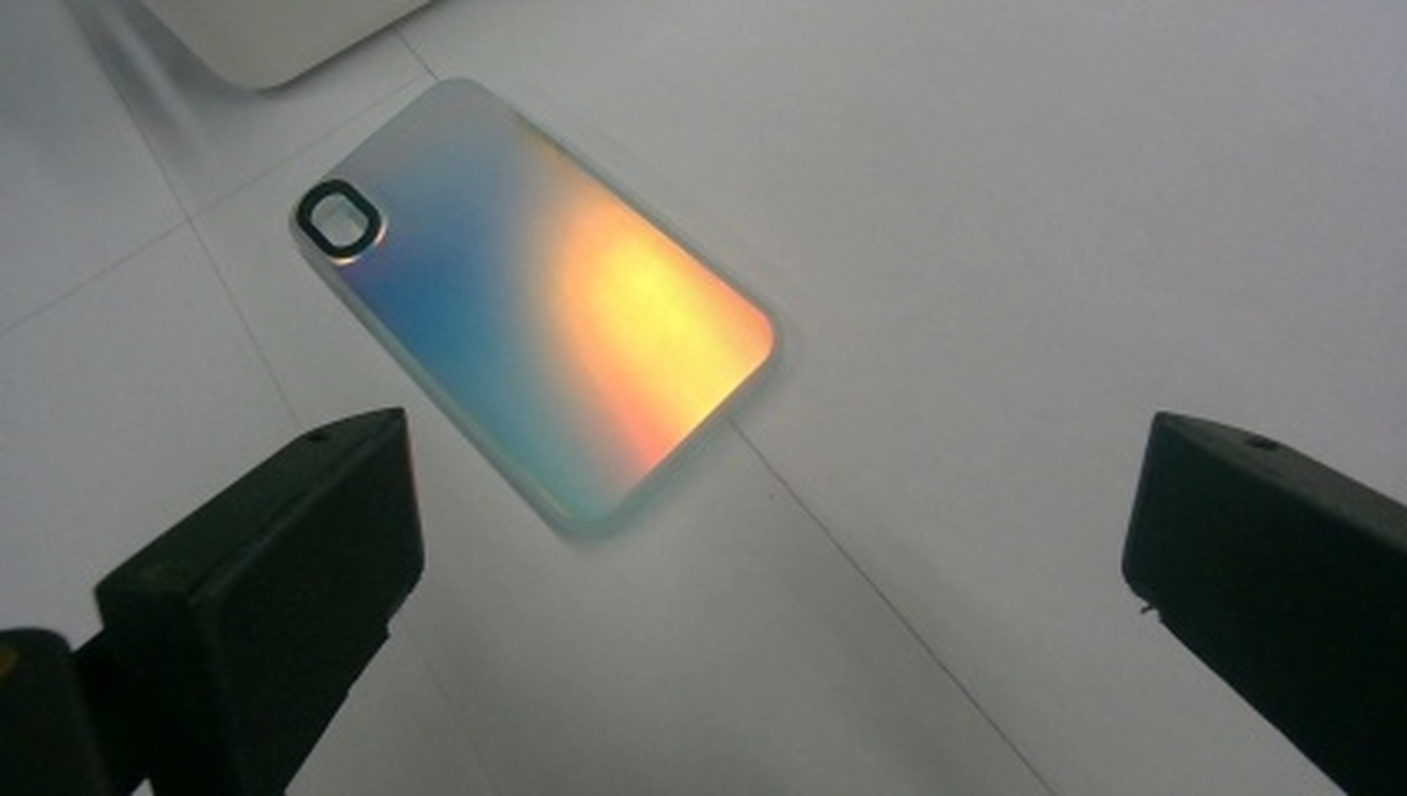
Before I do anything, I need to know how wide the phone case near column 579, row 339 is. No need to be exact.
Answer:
roughly 8 centimetres
